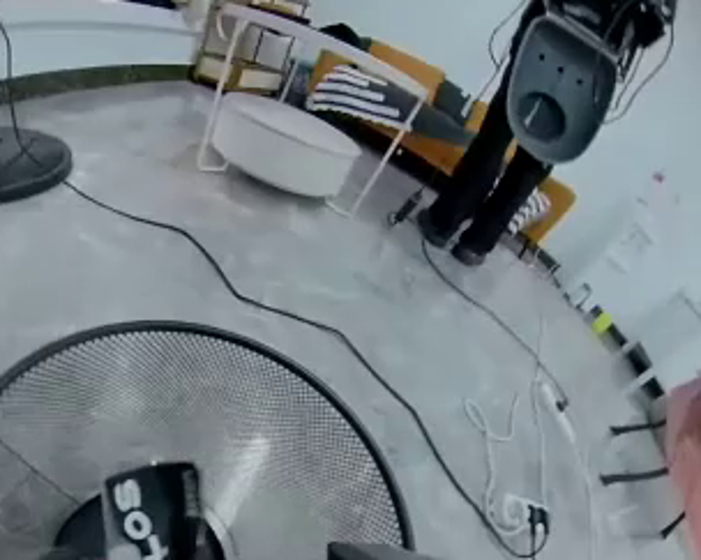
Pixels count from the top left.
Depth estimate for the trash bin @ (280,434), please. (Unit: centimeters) Relative to the camera, the trash bin @ (280,434) sits at a depth of 22.1cm.
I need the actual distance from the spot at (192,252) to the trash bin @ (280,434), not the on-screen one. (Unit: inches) From the spot at (192,252) to the trash bin @ (280,434) it is 22.1in.
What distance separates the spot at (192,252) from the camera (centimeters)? The spot at (192,252) sits 68.3cm from the camera.
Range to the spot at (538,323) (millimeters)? Along the camera's viewing axis, the spot at (538,323) is 1706mm out.
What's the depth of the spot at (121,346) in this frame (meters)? The camera is separated from the spot at (121,346) by 0.162m.
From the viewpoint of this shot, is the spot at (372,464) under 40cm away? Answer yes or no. yes
